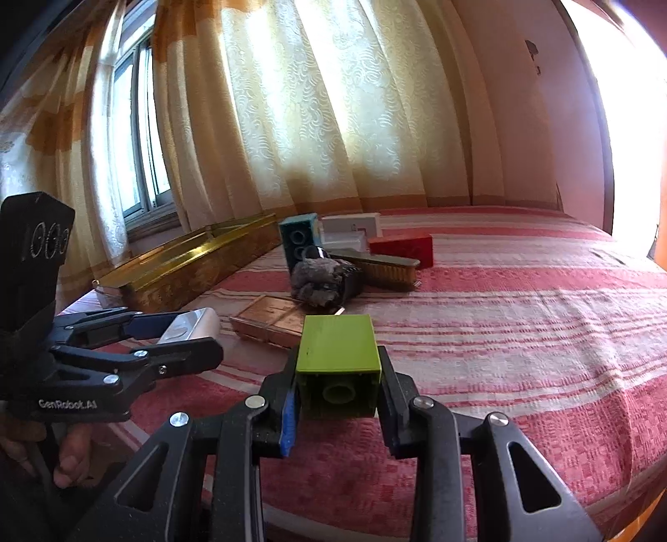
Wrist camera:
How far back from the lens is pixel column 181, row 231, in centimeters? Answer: Looks like 78.2 cm.
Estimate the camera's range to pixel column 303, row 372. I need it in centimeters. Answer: The depth is 8.9 cm.
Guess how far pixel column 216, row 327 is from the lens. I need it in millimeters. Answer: Close to 156 mm.
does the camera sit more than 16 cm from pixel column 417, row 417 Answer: No.
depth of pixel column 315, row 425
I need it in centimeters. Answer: Roughly 10.5 cm.
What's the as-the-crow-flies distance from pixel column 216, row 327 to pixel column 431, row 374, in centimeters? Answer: Around 13.6 cm.
